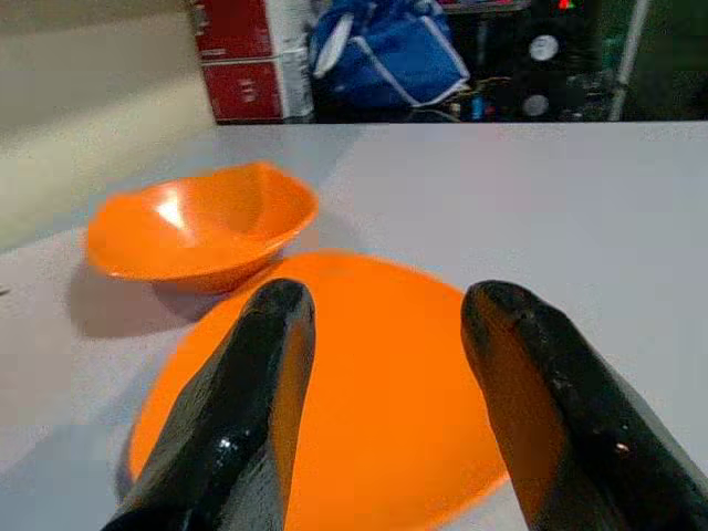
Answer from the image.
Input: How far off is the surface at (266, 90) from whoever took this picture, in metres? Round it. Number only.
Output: 0.81
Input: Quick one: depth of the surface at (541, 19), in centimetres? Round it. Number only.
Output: 87
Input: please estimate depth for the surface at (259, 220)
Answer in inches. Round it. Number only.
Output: 17
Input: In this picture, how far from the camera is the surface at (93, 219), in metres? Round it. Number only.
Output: 0.37
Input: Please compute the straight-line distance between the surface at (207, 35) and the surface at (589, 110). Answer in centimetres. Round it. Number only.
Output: 69
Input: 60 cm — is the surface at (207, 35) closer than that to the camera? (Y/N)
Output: N
